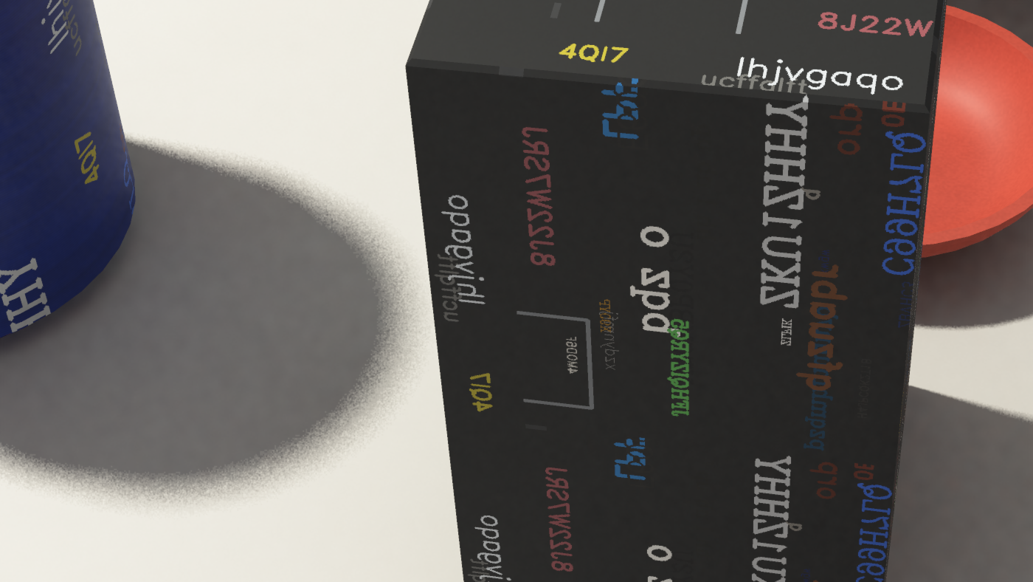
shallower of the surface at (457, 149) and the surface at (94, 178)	The surface at (457, 149)
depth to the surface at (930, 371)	45 cm
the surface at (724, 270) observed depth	34 cm
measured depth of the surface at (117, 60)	53 cm
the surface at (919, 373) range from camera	45 cm
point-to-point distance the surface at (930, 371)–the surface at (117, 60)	20 cm
